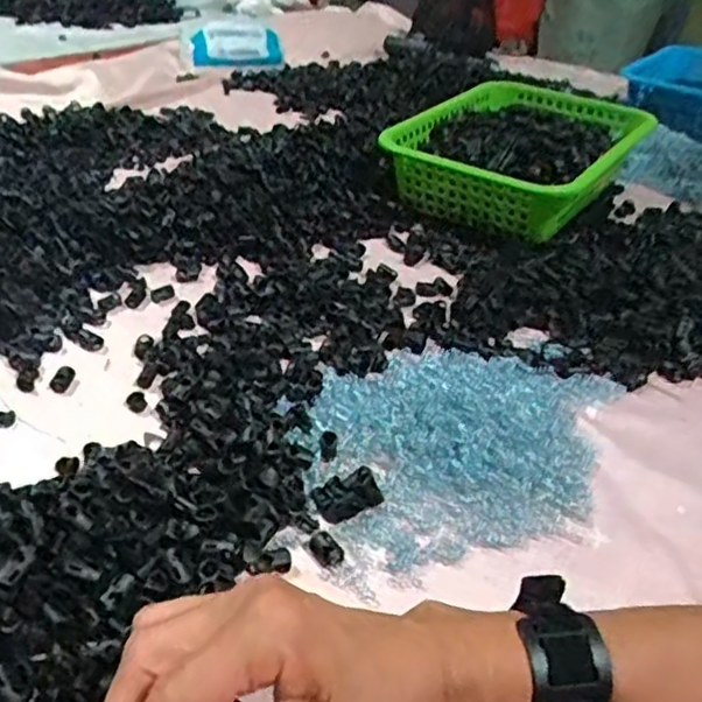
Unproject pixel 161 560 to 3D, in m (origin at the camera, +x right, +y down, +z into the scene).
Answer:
(-0.099, 0.110, 0.385)

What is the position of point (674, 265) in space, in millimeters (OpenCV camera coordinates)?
(288, -76, 654)

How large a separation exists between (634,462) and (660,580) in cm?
9.5

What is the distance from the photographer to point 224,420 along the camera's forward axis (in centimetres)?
47.4

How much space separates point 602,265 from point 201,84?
26.30 inches

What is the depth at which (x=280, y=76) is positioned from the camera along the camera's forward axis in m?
1.089

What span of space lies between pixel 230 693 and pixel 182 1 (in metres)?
1.436

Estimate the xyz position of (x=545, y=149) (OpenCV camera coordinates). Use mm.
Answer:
(199, -207, 754)

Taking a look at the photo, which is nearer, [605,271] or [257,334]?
[257,334]

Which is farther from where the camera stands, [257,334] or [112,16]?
[112,16]

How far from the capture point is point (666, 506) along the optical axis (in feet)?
1.522

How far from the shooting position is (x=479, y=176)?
68.6cm

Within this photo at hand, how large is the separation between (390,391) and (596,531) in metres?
0.164

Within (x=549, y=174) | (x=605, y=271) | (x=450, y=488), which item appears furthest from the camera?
(x=549, y=174)

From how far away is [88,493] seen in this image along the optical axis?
40.7 centimetres

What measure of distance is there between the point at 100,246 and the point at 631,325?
1.497ft

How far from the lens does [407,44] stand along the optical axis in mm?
1255

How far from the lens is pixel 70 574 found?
0.366m

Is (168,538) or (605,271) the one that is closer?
(168,538)

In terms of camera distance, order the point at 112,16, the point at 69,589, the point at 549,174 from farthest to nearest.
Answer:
the point at 112,16 → the point at 549,174 → the point at 69,589

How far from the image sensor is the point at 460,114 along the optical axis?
32.47 inches

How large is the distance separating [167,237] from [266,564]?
1.211 feet

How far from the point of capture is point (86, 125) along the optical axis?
0.860m
